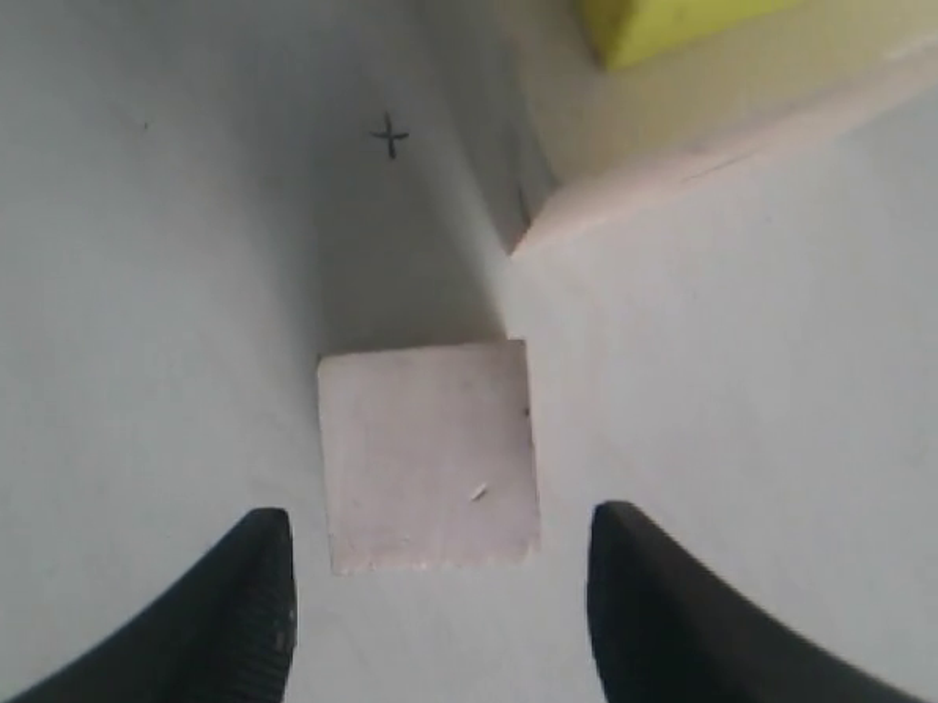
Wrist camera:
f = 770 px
The gap between the jaw tips and the small wooden cube at pixel column 430, row 456 is about 1 in.
